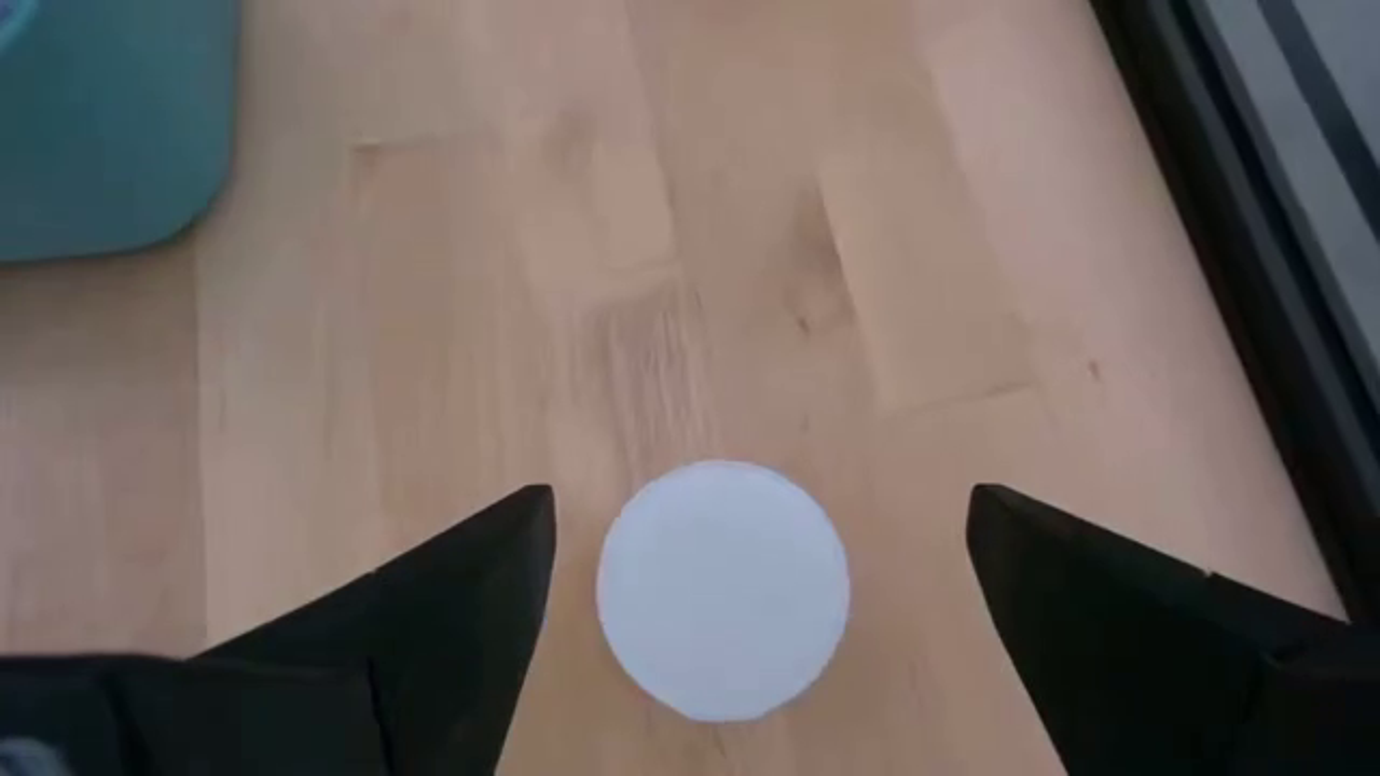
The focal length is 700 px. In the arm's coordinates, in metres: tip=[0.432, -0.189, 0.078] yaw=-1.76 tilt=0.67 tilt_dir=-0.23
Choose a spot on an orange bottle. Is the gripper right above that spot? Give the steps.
Orange bottle: at (723, 587)
Where the gripper would land: (749, 522)
Error right in the picture ≈ -0.005 m
Error up in the picture ≈ -0.011 m
Picture right, in the arm's axes = (cos(yaw), sin(yaw)) = (cos(-1.76), sin(-1.76)) = (-0.188, -0.982)
Picture up, in the arm's axes = (-sin(yaw), cos(yaw)) = (0.982, -0.188)
Move = error right × picture right + error up × picture up = -0.005 × (-0.188, -0.982) + (-0.011) × (0.982, -0.188) = (-0.010, 0.007) m
New position = tip + move = (0.432, -0.189) + (-0.010, 0.007) = (0.422, -0.182) m
Length of the move = √((-0.010)² + 0.007²) = 0.012 m
Lined up (within 0.02 m)? 0.012 < 0.02, so yes
